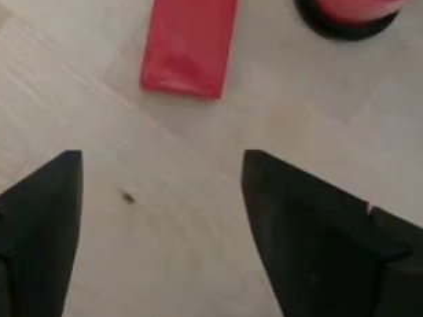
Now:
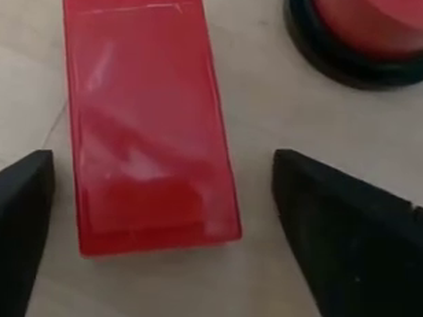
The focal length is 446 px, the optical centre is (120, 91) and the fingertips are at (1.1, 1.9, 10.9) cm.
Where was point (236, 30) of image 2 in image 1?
out of view
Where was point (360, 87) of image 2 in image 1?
[323, 35]
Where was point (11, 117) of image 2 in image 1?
[120, 13]
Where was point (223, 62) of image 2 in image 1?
[245, 5]
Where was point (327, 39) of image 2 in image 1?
[312, 4]
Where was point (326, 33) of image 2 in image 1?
[312, 1]
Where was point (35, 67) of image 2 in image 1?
out of view
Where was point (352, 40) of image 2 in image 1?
[323, 8]
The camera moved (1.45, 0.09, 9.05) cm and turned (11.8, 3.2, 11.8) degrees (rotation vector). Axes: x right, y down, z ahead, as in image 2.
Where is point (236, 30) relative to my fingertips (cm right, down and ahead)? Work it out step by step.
Same point in image 1: out of view, so can't triangulate
Estimated depth ≈ 12.4 cm
Right of the camera = (x - centre x) · depth / focal length = (236 - 120) · 12.4 / 446 = 3.2 cm
Down from the camera = (y - centre y) · depth / focal length = (30 - 91) · 12.4 / 446 = -1.7 cm
From the fingertips = (right, down, depth) - fingertips = (3.2, -1.7, 12.4) - (1.1, 1.9, 10.9) = (2.1, -3.6, 1.5) cm
Would closing now pinch that exact spot? no
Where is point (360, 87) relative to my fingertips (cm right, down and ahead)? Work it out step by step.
Same point in image 1: (323, 35)
Lens distortion: small
With the camera's turn undone = (323, 35) rotated by (-11.8, -3.2, -11.8) degrees = (285, 90)
Parallax in x = 285 - 360 = -75 px
Pixels from centre = 285 - 120 = 165 px
Depth = (focal length · move right - pixels from centre · move ahead) / parallax = (446 · 1.45 - 165 · 9.05) / (-75) = (646.7 - 1493.25) / (-75) = -846.55 / (-75) = 11.3 cm
Right of the camera = (x - centre x) · depth / focal length = (360 - 120) · 11.3 / 446 = 6.1 cm
Down from the camera = (y - centre y) · depth / focal length = (87 - 91) · 11.3 / 446 = -0.1 cm
From the fingertips = (right, down, depth) - fingertips = (6.1, -0.1, 11.3) - (1.1, 1.9, 10.9) = (5.0, -2.0, 0.4) cm
Would closing now pinch that exact spot? no
